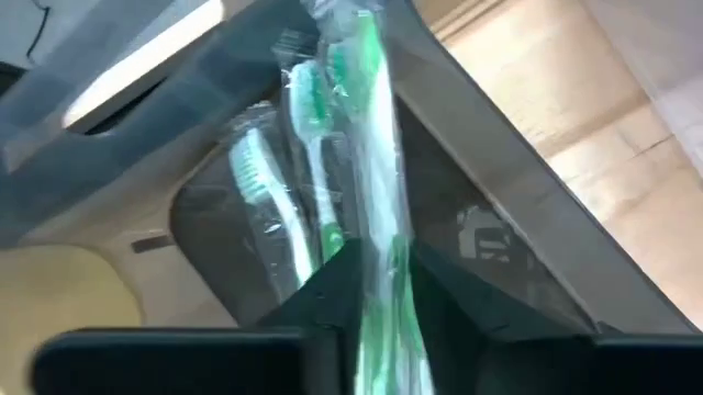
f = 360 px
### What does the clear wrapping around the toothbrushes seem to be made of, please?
Thin transparent plastic

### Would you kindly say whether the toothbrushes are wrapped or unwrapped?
Still wrapped

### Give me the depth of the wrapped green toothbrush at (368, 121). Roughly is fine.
114 mm

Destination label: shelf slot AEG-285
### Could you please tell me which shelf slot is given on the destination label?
The shelf slot given is AEG-285.

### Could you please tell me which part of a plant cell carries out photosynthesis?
The chloroplast

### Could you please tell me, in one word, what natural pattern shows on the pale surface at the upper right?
Woodgrain

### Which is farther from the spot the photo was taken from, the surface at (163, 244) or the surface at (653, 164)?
The surface at (163, 244)

